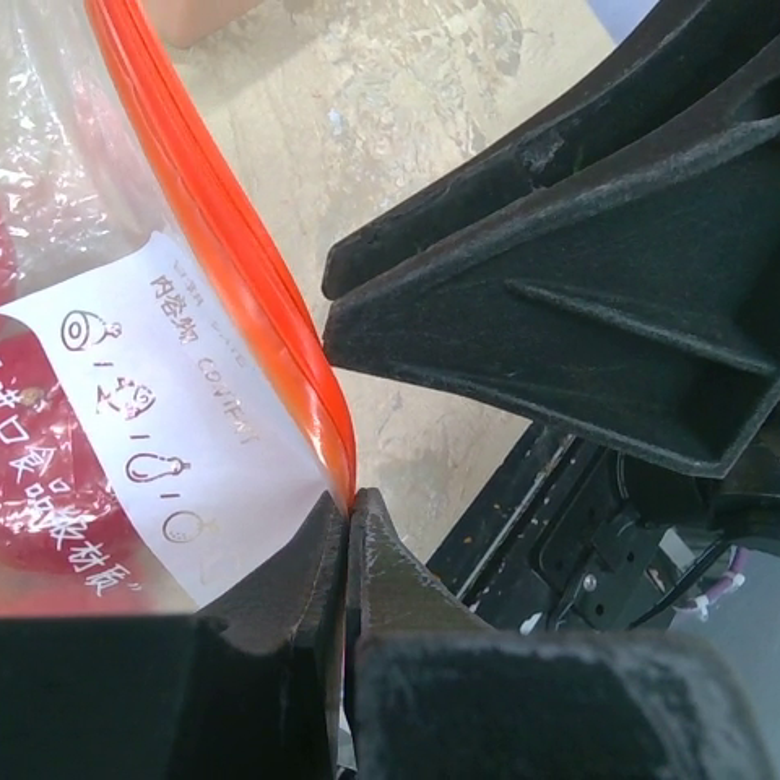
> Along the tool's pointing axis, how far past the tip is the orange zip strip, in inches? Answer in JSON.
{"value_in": 1.1}
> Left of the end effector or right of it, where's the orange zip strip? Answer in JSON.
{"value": "left"}
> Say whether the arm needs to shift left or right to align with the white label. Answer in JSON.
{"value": "left"}
